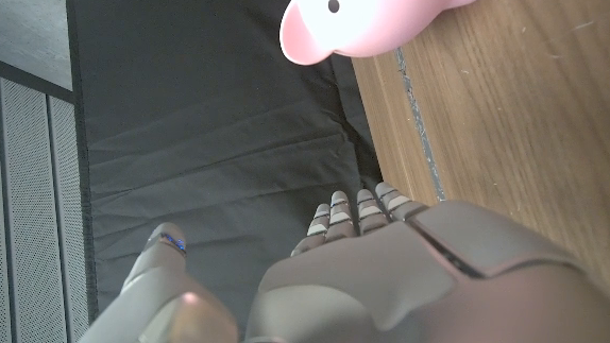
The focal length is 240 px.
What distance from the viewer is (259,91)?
0.628 metres

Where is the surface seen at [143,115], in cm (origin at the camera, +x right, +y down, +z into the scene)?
(-46.5, -14.8, 67.4)

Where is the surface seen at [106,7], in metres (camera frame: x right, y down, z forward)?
(-0.630, -0.475, 0.753)

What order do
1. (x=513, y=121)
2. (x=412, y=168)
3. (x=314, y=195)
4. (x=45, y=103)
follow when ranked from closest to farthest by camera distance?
1. (x=513, y=121)
2. (x=412, y=168)
3. (x=314, y=195)
4. (x=45, y=103)

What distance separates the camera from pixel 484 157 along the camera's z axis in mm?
192

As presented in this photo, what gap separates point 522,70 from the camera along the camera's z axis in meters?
0.143

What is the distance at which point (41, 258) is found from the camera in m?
1.081

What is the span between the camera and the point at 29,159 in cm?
112.2

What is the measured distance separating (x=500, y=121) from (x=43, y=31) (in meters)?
1.658

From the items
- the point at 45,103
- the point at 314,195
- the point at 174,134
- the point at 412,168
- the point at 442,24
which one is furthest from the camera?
the point at 45,103

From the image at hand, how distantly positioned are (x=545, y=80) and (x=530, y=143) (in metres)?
0.035

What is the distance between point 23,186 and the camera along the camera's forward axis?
1082 millimetres

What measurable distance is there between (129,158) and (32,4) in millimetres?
869

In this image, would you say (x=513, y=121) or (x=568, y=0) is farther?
(x=513, y=121)

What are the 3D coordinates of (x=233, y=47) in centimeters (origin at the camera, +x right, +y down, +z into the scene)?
(-19.9, -31.3, 66.1)

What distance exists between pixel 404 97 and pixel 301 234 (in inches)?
14.05

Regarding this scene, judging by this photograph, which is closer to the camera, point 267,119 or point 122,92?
point 267,119

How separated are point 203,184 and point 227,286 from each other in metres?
0.248

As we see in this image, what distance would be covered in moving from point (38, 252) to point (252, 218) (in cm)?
127.2

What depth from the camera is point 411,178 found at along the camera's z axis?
0.365m

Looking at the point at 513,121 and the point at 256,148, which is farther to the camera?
the point at 256,148

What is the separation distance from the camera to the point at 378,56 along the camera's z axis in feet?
1.281

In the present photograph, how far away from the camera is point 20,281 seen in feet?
3.282
